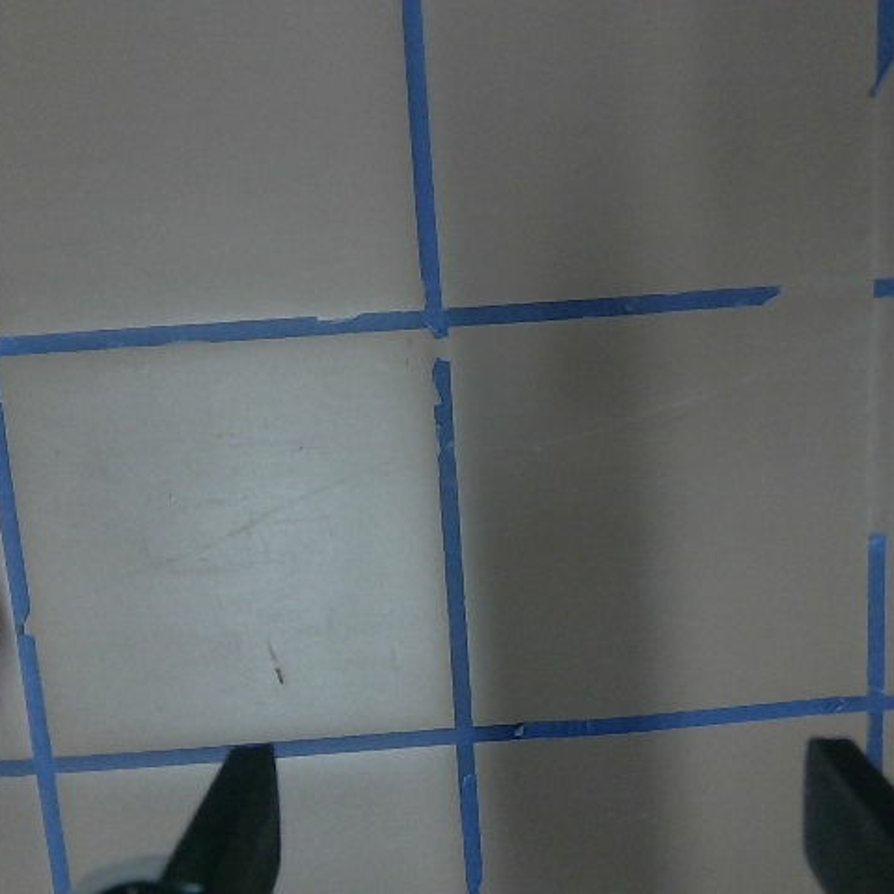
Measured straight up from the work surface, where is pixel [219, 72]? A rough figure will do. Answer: approx. 0 mm
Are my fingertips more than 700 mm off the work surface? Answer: no
